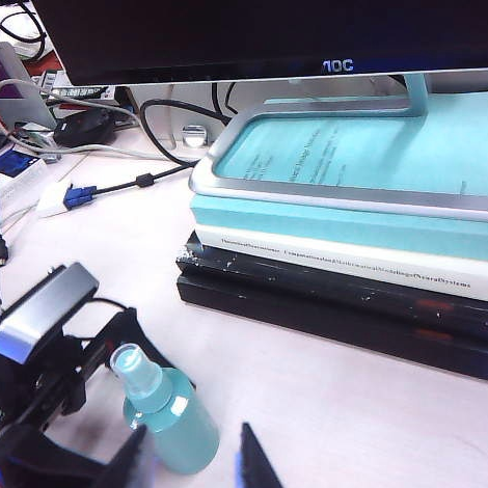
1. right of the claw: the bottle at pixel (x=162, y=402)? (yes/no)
no
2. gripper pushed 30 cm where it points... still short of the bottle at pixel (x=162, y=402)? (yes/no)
no
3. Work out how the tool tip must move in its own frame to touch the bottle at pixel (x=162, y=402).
left 4.6 cm, down 16.1 cm and forward 14.4 cm
